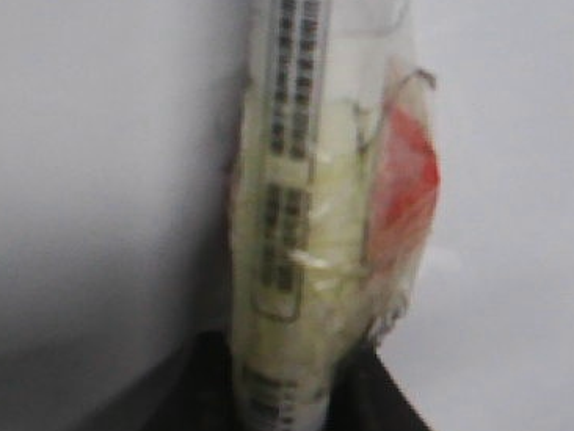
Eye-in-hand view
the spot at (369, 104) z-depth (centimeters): 8
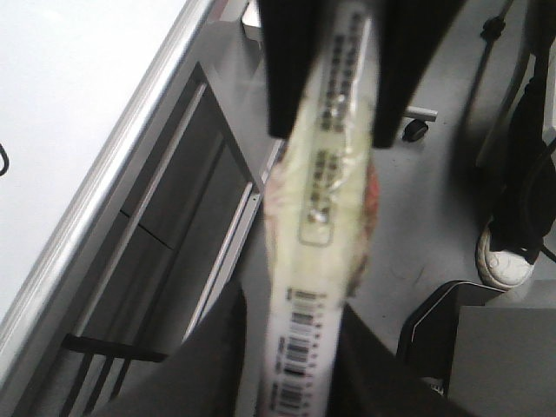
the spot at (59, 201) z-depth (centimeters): 30
